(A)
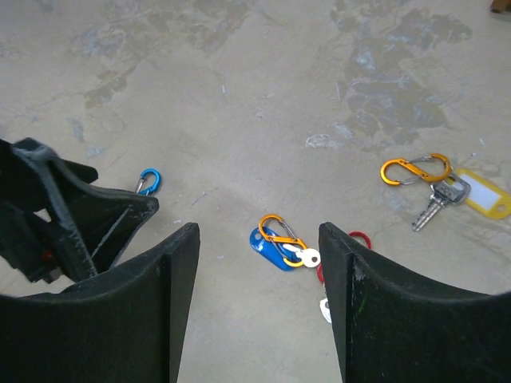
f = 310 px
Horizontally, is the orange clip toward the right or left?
right
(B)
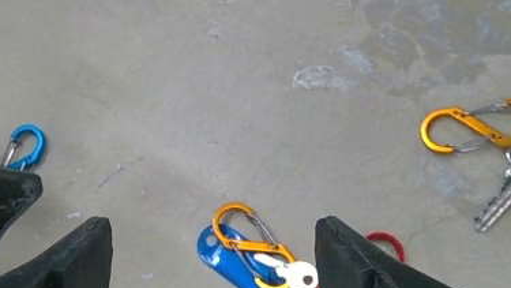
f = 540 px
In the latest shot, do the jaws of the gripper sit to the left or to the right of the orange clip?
left
